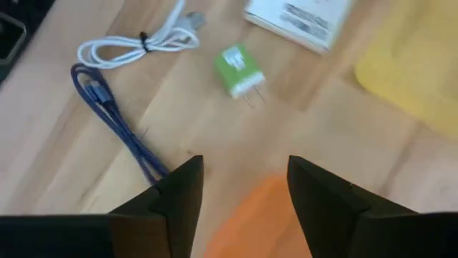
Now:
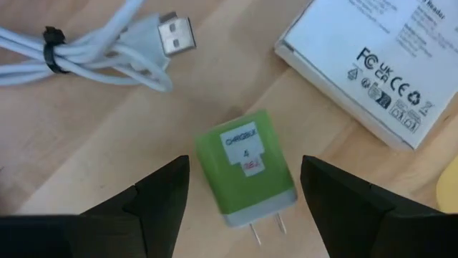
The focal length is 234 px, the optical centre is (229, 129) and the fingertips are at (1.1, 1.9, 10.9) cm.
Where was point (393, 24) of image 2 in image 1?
out of view
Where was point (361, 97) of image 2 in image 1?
[293, 29]
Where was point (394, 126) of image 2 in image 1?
[314, 40]
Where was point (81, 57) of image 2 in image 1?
[157, 41]
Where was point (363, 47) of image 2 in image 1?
[287, 3]
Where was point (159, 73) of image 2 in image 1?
[193, 39]
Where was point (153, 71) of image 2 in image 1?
[190, 38]
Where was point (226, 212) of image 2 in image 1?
[228, 90]
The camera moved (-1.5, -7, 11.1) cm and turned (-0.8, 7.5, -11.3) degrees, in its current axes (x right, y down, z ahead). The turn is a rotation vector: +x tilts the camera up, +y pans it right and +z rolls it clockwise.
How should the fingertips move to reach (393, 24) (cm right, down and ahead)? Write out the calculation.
In image 1: out of view, so can't triangulate
Depth by eye: about 11.1 cm
Right of the camera: about 7.9 cm
Down from the camera: about -5.1 cm
From the fingertips = (right, down, depth) - fingertips = (7.9, -5.1, 11.1) - (1.1, 1.9, 10.9) = (6.8, -7.0, 0.2) cm
Would closing now pinch that exact spot? no
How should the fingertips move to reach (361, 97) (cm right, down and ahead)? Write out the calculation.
In image 1: (293, 29)
Lens distortion: small
Corrected for the turn = (293, 29) rotated by (0.8, -7.5, 11.3) degrees = (279, 40)
Shift in x = 279 - 361 = -82 px
Pixels from centre = 279 - 229 = 50 px
Depth = (focal length * move right - pixels from centre * move ahead) / shift = (234 * (-1.5) - 50 * 11.1) / (-82) = (-351 - 555) / (-82) = -906 / (-82) = 11.0 cm
Right of the camera = (x - centre x) * depth / focal length = (361 - 229) * 11.0 / 234 = 6.2 cm
Down from the camera = (y - centre y) * depth / focal length = (97 - 129) * 11.0 / 234 = -1.5 cm
From the fingertips = (right, down, depth) - fingertips = (6.2, -1.5, 11.0) - (1.1, 1.9, 10.9) = (5.1, -3.4, 0.1) cm
Would closing now pinch that exact spot? no
